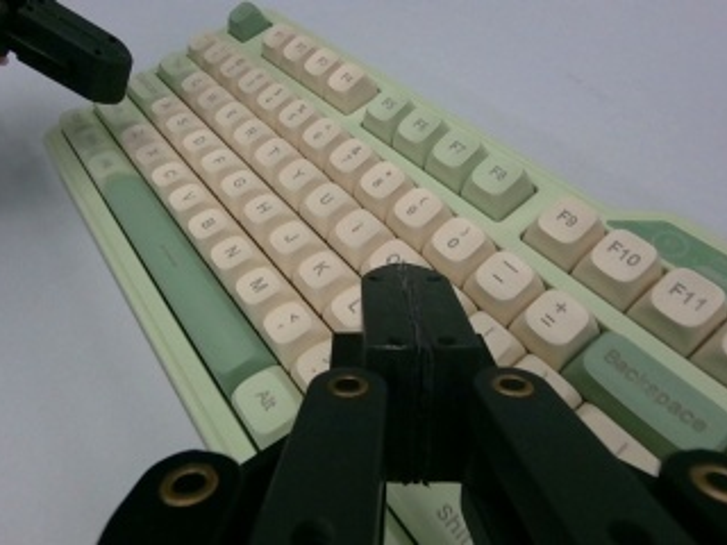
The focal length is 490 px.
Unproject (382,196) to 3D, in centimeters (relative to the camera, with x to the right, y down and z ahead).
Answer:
(0.7, -2.6, 17.0)

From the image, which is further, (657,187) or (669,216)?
(657,187)

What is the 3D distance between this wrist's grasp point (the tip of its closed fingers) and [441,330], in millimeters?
37

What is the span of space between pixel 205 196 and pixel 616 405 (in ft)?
0.506

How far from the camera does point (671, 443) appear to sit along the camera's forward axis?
11.1 centimetres

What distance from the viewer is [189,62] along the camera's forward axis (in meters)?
0.249

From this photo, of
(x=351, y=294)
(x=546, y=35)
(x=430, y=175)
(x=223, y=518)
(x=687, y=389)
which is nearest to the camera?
(x=223, y=518)

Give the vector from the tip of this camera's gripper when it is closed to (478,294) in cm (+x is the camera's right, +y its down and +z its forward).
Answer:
(2.6, -0.2, 3.3)

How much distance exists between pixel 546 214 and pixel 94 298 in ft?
0.588

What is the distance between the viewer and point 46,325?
0.653ft

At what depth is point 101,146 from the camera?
22.2 centimetres

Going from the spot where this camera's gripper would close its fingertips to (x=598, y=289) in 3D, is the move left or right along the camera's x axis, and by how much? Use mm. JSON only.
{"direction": "right", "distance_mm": 59}

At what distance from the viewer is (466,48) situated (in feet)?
0.914

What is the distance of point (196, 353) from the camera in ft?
0.515

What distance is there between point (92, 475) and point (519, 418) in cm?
15.4

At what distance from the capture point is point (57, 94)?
0.311m

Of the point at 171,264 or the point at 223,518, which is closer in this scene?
the point at 223,518

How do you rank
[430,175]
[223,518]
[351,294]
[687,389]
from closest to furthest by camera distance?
[223,518]
[687,389]
[351,294]
[430,175]

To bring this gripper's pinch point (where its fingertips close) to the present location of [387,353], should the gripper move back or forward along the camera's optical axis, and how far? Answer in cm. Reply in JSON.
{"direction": "back", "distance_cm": 4.0}

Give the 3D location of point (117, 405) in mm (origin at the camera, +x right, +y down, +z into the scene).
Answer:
(-88, 47, 173)

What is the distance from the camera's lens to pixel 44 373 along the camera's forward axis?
7.31 inches

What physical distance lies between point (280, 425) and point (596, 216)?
108 millimetres

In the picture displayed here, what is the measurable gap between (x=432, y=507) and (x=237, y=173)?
5.48 inches

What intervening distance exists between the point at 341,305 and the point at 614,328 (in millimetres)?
76

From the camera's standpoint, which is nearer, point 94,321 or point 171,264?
point 171,264

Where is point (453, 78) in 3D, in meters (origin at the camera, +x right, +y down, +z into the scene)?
(0.048, -0.104, 0.264)

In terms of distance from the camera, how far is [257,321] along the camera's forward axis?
15.5 centimetres
